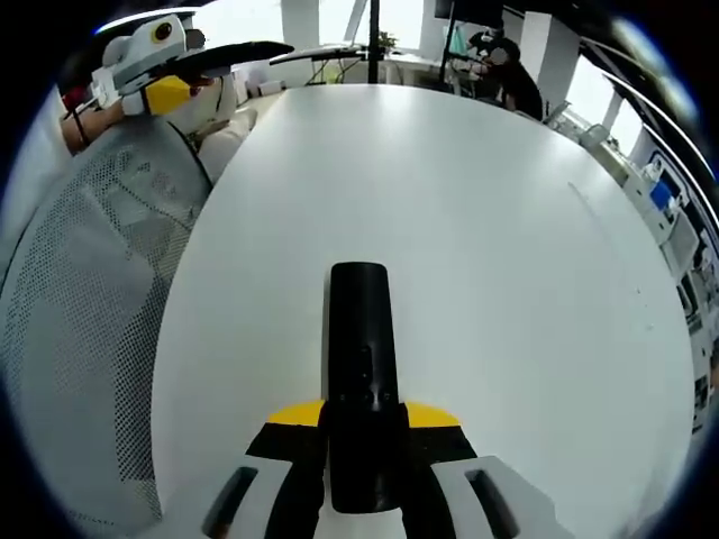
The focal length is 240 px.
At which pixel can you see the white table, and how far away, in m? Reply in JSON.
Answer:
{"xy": [483, 213], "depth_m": 0.210}

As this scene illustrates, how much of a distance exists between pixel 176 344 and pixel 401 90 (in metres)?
0.705

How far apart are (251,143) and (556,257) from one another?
1.412 ft

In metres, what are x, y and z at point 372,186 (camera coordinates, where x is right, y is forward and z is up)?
(0.011, 0.222, 0.102)

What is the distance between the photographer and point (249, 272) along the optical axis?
0.555 feet

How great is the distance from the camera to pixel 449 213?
0.206 metres

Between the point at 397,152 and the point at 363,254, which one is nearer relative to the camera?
the point at 363,254

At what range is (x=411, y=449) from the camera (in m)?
0.068

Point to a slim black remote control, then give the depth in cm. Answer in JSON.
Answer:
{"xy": [360, 348], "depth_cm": 11.9}

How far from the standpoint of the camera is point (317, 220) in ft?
0.644

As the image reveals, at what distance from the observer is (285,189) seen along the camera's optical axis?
0.718 ft

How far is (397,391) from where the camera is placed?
0.111m

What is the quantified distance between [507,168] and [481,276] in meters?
0.227

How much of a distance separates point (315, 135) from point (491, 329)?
0.326m

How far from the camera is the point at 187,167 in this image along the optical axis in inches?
7.61

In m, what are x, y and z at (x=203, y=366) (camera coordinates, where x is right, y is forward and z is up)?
(-0.109, 0.132, -0.054)

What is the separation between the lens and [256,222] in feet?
0.640

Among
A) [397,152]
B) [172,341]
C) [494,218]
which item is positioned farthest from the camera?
[397,152]

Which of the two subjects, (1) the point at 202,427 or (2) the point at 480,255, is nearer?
(1) the point at 202,427
